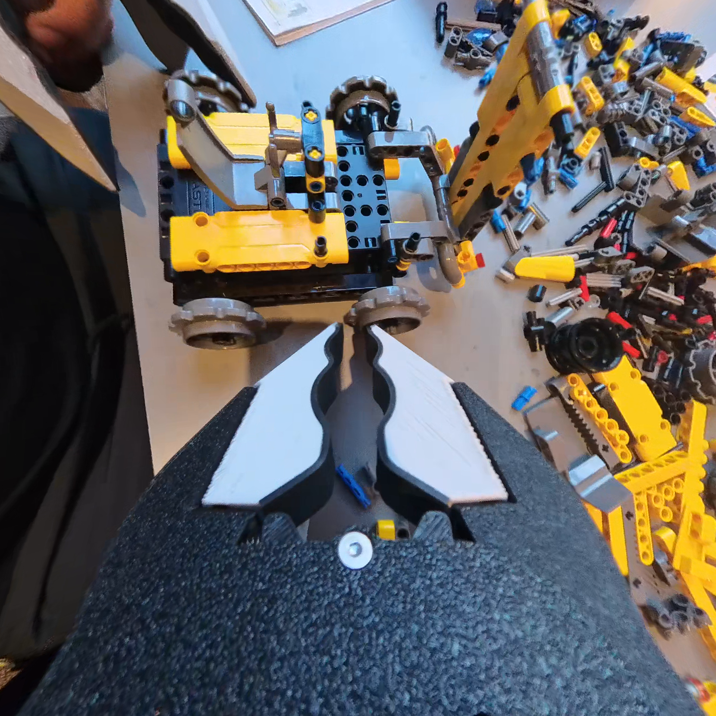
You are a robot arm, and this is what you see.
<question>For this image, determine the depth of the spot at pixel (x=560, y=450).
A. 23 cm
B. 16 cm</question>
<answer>B. 16 cm</answer>
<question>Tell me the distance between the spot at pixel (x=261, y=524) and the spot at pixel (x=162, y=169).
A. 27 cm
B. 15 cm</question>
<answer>B. 15 cm</answer>
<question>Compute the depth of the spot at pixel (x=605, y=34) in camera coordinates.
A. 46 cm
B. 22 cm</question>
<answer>B. 22 cm</answer>
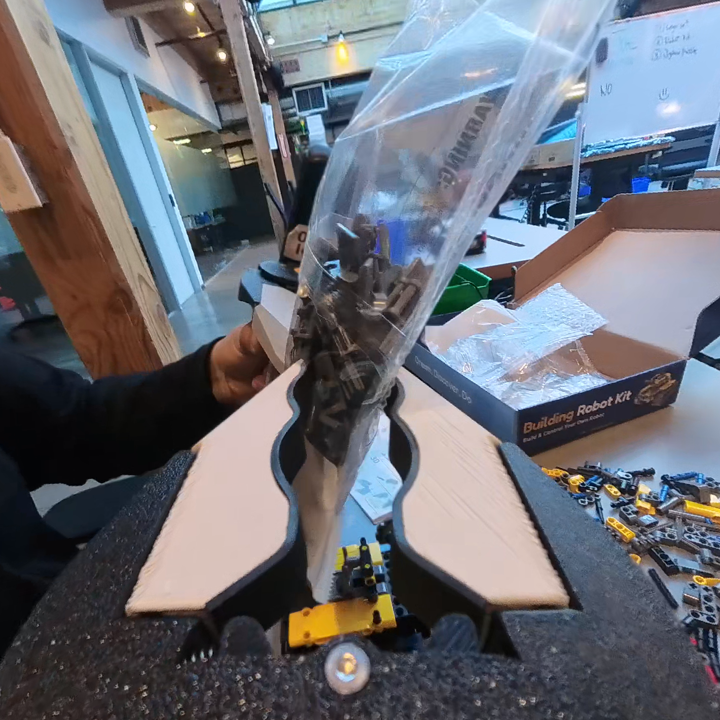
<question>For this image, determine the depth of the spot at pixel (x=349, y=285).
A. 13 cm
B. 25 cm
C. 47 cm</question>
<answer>A. 13 cm</answer>
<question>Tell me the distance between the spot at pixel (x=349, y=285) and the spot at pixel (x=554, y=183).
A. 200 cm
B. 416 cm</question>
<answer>B. 416 cm</answer>
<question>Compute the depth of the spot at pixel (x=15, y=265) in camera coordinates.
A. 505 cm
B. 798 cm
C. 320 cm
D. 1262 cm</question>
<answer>C. 320 cm</answer>
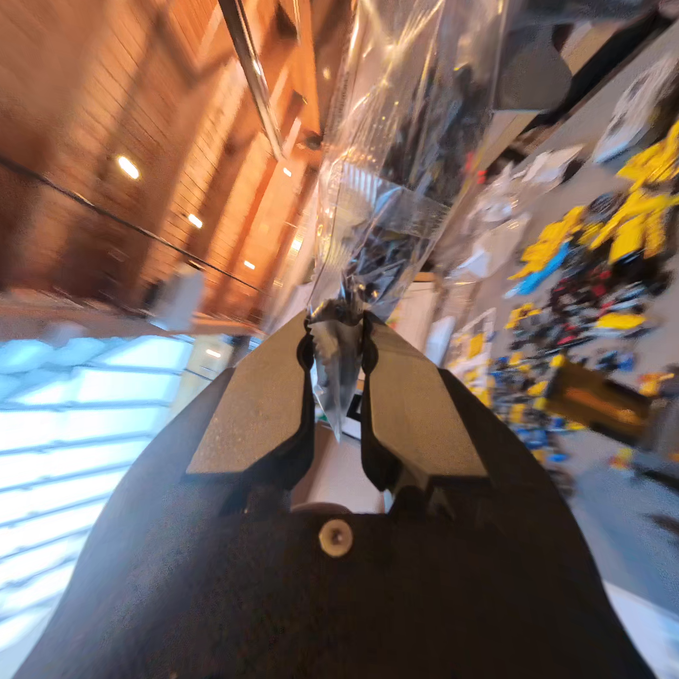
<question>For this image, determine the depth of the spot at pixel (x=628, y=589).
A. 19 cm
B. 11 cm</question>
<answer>A. 19 cm</answer>
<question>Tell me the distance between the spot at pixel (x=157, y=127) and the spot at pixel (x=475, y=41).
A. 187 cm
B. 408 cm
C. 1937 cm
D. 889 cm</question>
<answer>B. 408 cm</answer>
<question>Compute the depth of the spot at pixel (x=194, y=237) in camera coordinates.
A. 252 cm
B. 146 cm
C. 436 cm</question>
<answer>C. 436 cm</answer>
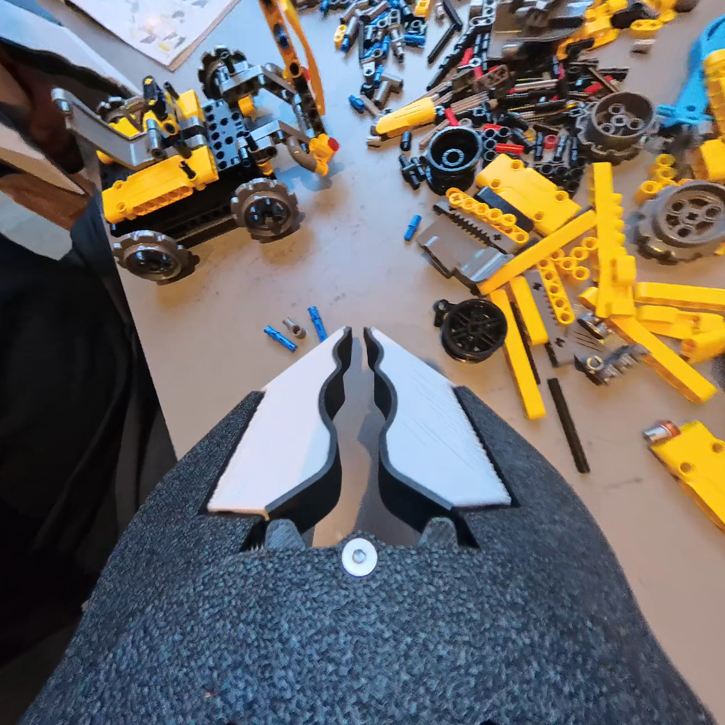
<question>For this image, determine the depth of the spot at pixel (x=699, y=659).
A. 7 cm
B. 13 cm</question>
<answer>B. 13 cm</answer>
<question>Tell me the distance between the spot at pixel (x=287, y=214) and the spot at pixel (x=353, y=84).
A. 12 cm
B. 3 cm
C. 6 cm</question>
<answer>A. 12 cm</answer>
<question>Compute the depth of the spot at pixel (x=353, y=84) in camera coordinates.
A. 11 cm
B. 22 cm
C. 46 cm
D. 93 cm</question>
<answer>B. 22 cm</answer>
